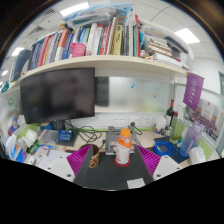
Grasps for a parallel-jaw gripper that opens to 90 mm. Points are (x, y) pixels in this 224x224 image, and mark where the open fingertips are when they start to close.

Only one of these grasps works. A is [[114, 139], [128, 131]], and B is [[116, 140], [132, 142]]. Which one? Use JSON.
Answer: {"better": "A", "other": "slips"}

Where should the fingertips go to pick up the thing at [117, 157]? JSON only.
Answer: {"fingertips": [[116, 133], [135, 140]]}

